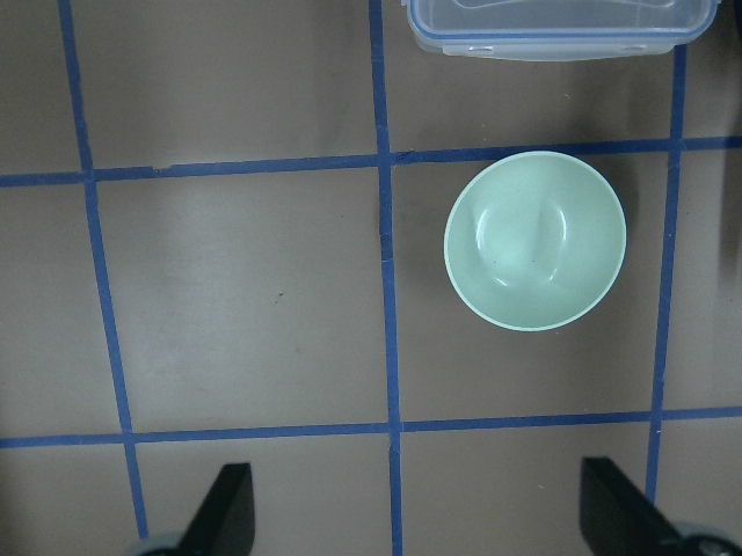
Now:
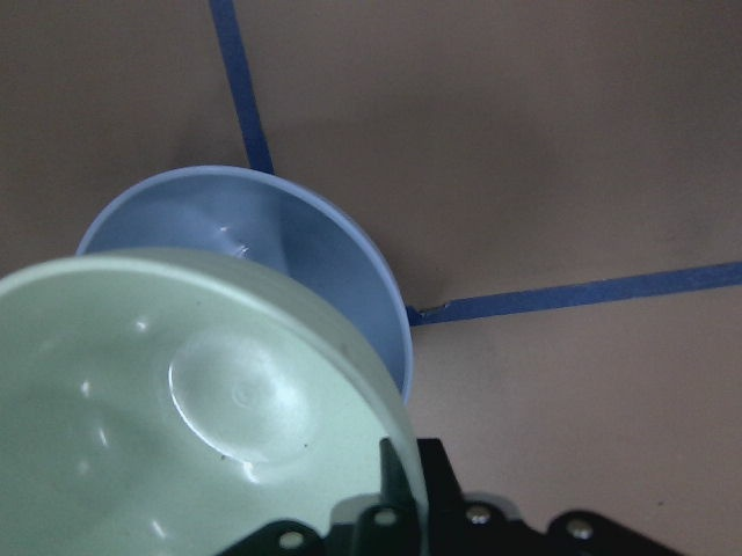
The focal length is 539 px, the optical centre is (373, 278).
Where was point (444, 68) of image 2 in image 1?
[175, 40]
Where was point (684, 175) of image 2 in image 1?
[289, 111]
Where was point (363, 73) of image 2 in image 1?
[134, 35]
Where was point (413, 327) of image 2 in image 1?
[152, 180]
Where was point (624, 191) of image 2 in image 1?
[261, 116]
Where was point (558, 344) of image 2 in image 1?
[229, 197]
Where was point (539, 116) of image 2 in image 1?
[221, 71]
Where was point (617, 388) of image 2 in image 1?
[259, 225]
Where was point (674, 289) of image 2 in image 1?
[286, 170]
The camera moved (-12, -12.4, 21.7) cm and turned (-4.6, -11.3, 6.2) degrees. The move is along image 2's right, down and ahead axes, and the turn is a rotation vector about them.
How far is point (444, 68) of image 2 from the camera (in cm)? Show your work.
In image 1: (175, 40)
Lens distortion: small
Corrected for the turn = (175, 40) rotated by (4.6, 11.3, -6.2) degrees = (258, 19)
Disparity in x = 258 - 444 = -186 px
Pixels from centre = 258 - 373 = -115 px
Depth = (focal length * move right - pixels from centre * move ahead) / disparity = (539 * (-12) - (-115) * 21.7) / (-186) = (-6468 - (-2495.5)) / (-186) = -3972.5 / (-186) = 21.4 cm
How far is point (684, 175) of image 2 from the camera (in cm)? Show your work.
In image 1: (289, 111)
Lens distortion: small
Corrected for the turn = (289, 111) rotated by (4.6, 11.3, -6.2) degrees = (375, 70)
Disparity in x = 375 - 684 = -309 px
Pixels from centre = 375 - 373 = 2 px
Depth = (focal length * move right - pixels from centre * move ahead) / disparity = (539 * (-12) - 2 * 21.7) / (-309) = (-6468 - 43.4) / (-309) = -6511.4 / (-309) = 21.1 cm
